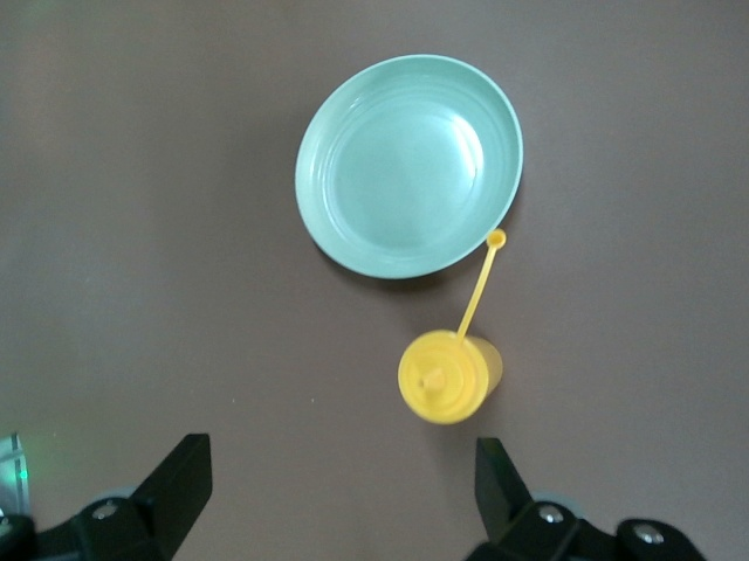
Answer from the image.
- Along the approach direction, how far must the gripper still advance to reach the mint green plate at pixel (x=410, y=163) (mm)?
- 256 millimetres.
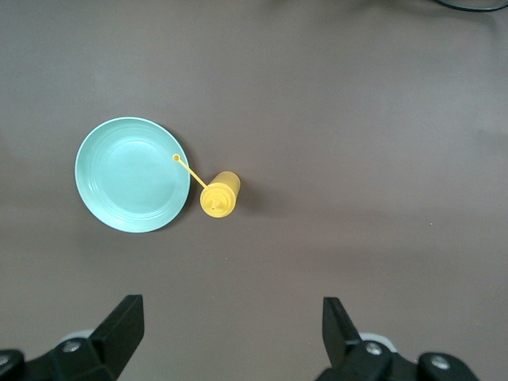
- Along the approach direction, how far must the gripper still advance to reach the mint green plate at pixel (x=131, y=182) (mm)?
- 388 millimetres.
